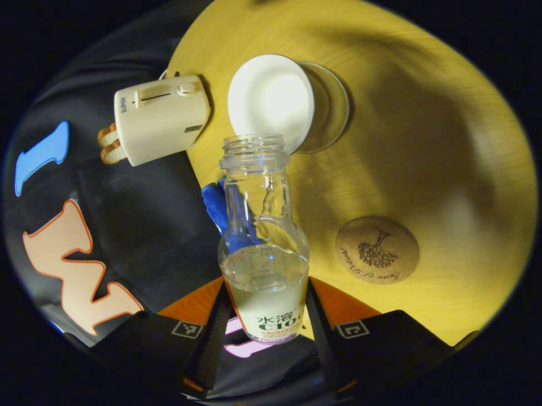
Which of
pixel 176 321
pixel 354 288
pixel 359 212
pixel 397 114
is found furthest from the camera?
pixel 354 288

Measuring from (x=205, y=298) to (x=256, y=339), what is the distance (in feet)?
0.22

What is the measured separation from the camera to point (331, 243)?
0.19 meters

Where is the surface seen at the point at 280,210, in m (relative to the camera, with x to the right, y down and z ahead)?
(0.005, 0.005, 0.096)

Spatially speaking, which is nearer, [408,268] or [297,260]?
[297,260]

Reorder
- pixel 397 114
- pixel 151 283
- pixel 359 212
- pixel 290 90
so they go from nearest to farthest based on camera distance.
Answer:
pixel 397 114
pixel 290 90
pixel 359 212
pixel 151 283

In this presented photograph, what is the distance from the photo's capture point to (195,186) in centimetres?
44.6

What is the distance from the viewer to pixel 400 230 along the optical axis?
0.12 metres

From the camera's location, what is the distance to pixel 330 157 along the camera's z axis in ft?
0.48

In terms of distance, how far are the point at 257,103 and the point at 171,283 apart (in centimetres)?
46.4

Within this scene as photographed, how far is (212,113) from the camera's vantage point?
25.4 cm

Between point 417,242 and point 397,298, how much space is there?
9.6 cm

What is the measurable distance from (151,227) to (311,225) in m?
0.37

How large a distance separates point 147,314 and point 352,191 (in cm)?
17.8

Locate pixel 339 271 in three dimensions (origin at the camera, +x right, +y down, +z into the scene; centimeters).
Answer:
(8.7, 9.8, 20.1)

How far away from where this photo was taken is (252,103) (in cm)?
13.2

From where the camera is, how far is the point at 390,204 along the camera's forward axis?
0.392 feet

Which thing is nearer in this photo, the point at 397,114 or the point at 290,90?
the point at 397,114

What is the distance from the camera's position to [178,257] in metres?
0.39

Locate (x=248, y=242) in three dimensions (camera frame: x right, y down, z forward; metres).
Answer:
(-0.012, 0.024, 0.095)

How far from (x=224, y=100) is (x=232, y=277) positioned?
25.8 centimetres

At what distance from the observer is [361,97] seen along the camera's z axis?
0.10 meters
